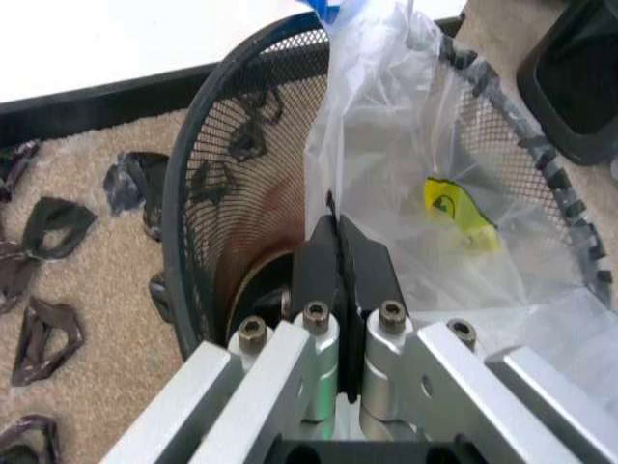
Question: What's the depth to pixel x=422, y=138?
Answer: 8.8 inches

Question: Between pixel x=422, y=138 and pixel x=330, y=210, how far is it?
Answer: 4.7 inches

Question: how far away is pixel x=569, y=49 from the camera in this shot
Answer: 23.2 inches

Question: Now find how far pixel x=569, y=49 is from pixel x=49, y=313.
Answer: 34.4 inches

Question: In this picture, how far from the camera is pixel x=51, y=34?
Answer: 12.5 inches

